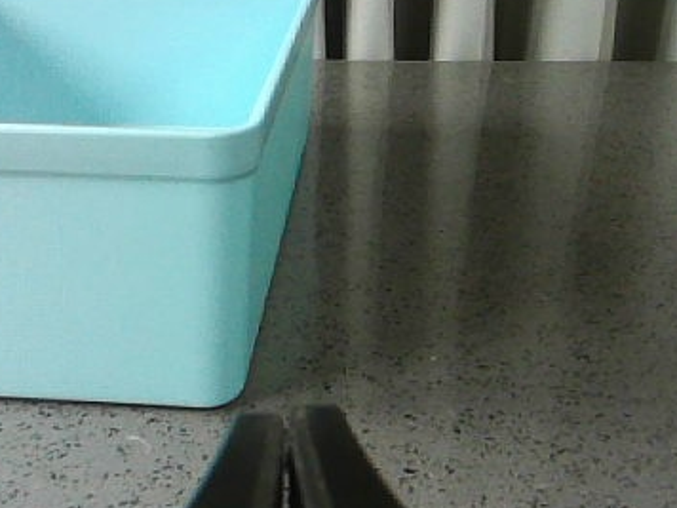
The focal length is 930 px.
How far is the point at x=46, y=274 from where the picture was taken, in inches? about 11.0 inches
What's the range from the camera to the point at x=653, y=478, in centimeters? about 29.1 centimeters
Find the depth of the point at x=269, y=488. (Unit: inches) about 3.7 inches
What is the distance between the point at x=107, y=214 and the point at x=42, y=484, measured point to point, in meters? about 0.086 meters
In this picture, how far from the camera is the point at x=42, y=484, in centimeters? about 28.5 centimeters
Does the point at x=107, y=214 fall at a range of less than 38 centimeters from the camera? yes
